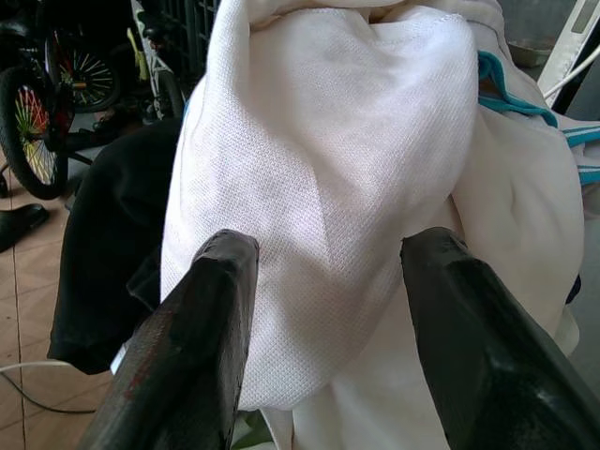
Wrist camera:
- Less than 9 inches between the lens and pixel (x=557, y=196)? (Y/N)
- Y.
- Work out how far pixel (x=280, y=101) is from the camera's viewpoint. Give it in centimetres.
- Roughly 14.0 centimetres.
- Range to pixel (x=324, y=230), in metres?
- Roughly 0.105 metres.
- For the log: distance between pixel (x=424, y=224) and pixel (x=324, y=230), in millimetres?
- Roughly 35 millimetres.
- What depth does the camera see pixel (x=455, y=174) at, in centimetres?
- Roughly 12.2 centimetres.
